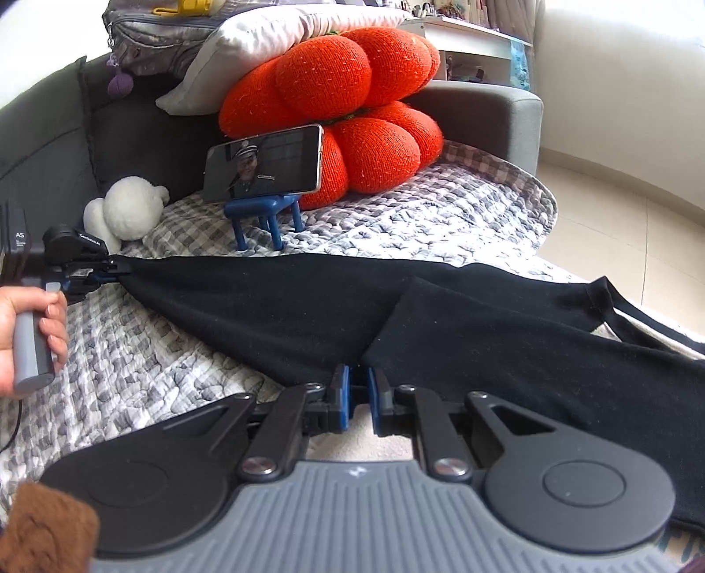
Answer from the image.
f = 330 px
By my estimate, the point at 239,230 is 14.1 inches from the camera.
The photo places the point at 515,124 at a depth of 17.0 inches.
From the viewpoint of this photo, the point at 288,280 is 10.6 inches away.
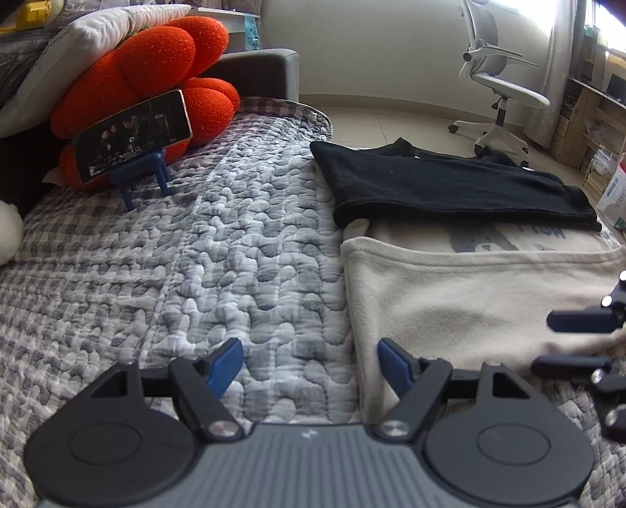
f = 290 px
By my estimate, the point at 227,291 is 8.2 inches from the camera.
The photo places the point at 150,273 at a depth of 9.6 inches.
From the viewpoint of this photo, the point at 99,324 is 8.1 inches away.
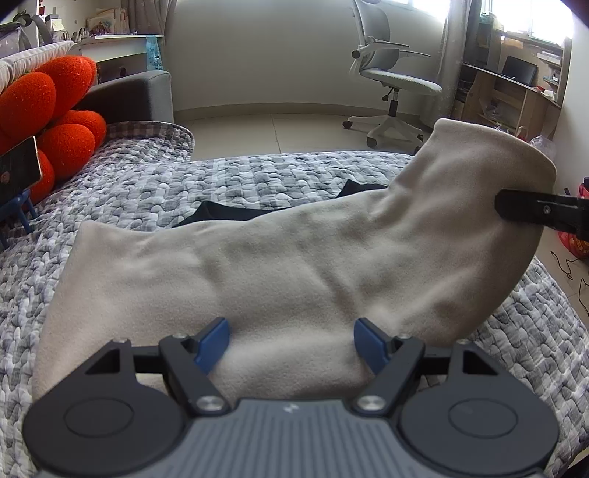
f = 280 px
By my estimate, the point at 465,254 is 6.2 inches from the camera.
The photo places the point at 469,293 at a depth of 5.8 inches.
From the viewpoint of this photo, the point at 186,53 is 58.7 inches away.
